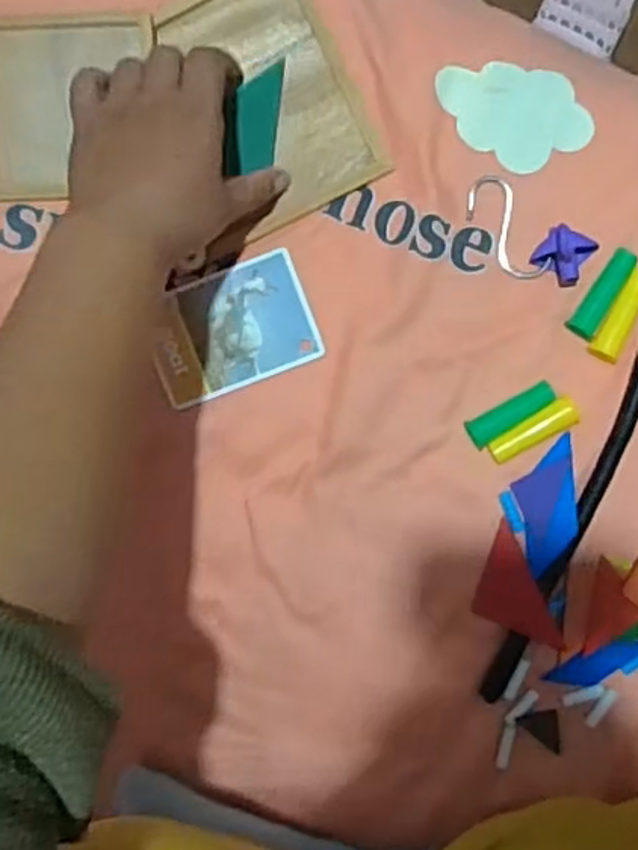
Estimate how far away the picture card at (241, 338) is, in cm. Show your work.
Endpoints: (157, 364), (310, 307)
Real size ≈ 9.9 cm
Apparent size = √((310 - 157)² + (364 - 307)²) = 163 px
Focal length ≈ 850 px
Distance = focal length · real size / apparent size = 850 · 9.9 / 163 = 51.6 cm
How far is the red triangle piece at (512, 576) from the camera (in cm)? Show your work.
Endpoints: (500, 522), (560, 649)
Real size ≈ 8.5 cm
Apparent size = √((560 - 500)² + (649 - 522)²) = 140 px
Distance = focal length · real size / apparent size = 850 · 8.5 / 140 = 51.6 cm
